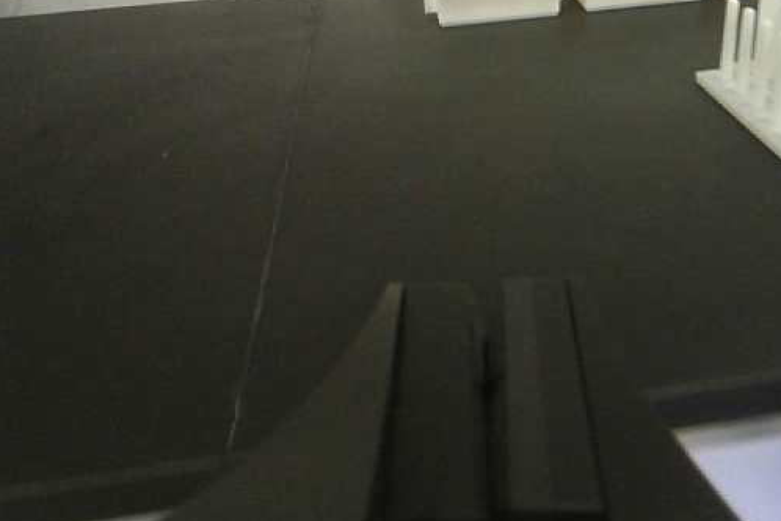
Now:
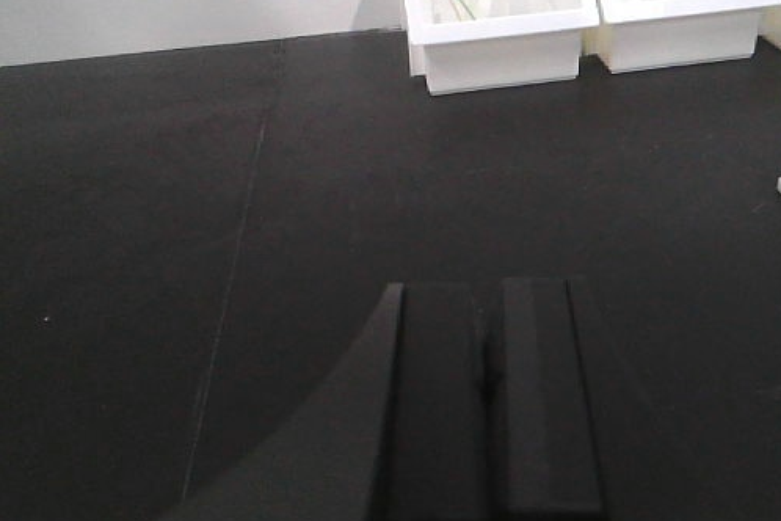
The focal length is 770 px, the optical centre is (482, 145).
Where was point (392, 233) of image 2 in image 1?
[410, 110]
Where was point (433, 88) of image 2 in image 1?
[443, 21]
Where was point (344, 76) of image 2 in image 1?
[371, 14]
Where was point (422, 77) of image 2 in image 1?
[434, 14]
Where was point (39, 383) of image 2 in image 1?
[168, 187]
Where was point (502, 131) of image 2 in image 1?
[496, 49]
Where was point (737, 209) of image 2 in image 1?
[665, 94]
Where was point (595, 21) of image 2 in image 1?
out of view
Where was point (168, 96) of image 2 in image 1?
[231, 28]
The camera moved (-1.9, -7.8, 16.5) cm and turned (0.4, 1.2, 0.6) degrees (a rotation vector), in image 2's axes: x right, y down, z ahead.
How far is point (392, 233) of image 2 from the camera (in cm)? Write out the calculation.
In image 1: (410, 110)
Lens distortion: small
Corrected for the turn = (410, 110) rotated by (-0.4, -1.2, -0.6) degrees = (393, 116)
Parallax in y = 116 - 233 = -117 px
Pixels from centre = 116 - 145 = -29 px
Depth = (focal length × move down - pixels from centre × move ahead) / parallax = (770 × (-7.8) - (-29) × 16.5) / (-117) = (-6006 - (-478.5)) / (-117) = -5527.5 / (-117) = 47.2 cm
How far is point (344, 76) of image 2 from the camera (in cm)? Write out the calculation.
In image 1: (371, 14)
Lens distortion: small
Corrected for the turn = (371, 14) rotated by (-0.4, -1.2, -0.6) degrees = (353, 20)
Parallax in y = 20 - 76 = -56 px
Pixels from centre = 20 - 145 = -125 px
Depth = (focal length × move down - pixels from centre × move ahead) / parallax = (770 × (-7.8) - (-125) × 16.5) / (-56) = (-6006 - (-2062.5)) / (-56) = -3943.5 / (-56) = 70.4 cm
